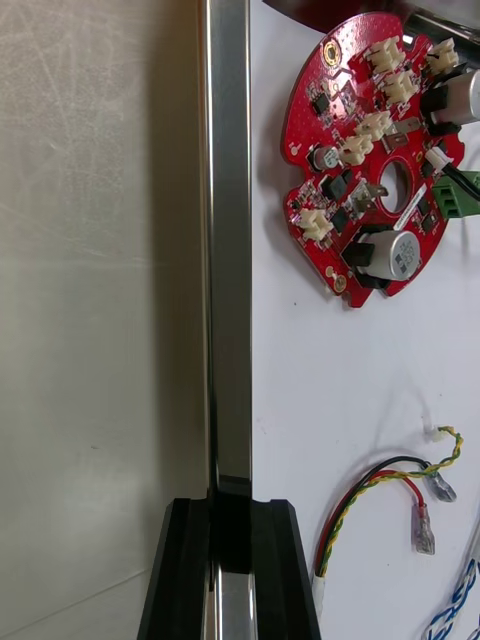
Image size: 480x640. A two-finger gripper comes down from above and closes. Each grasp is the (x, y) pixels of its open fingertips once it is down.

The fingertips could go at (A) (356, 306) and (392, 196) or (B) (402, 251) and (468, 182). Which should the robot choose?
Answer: A

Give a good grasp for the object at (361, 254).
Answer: [[372, 317], [389, 191]]

